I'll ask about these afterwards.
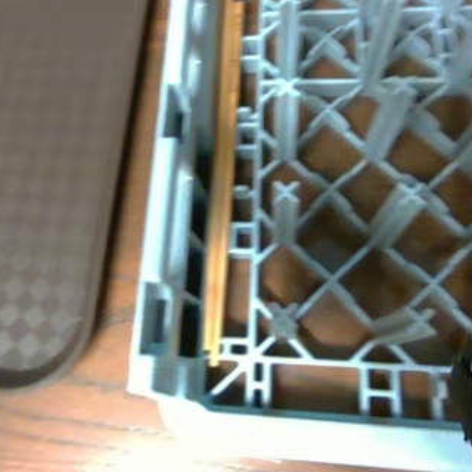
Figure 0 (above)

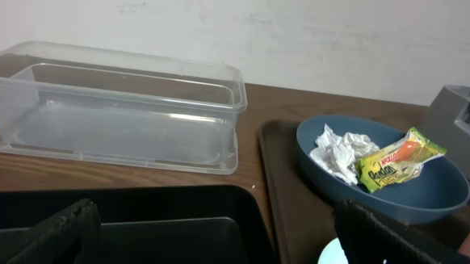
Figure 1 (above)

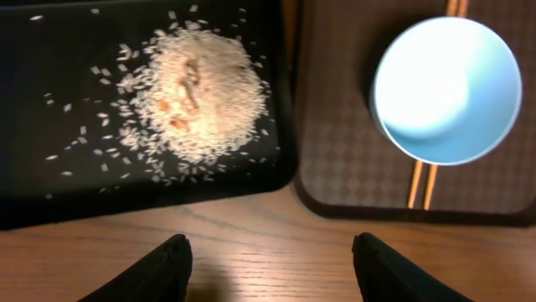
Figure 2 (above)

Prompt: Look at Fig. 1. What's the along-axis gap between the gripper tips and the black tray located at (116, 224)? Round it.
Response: About 0.12 m.

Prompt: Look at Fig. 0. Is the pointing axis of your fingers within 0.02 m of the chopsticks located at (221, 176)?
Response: No.

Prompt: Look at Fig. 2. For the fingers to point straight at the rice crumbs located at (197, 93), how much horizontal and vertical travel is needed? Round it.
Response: 0.07 m left and 0.01 m up in the end effector's frame.

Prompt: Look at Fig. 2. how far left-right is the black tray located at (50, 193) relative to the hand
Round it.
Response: About 0.20 m left, I think.

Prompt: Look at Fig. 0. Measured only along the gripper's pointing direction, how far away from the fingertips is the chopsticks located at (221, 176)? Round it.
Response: About 0.21 m along the axis.

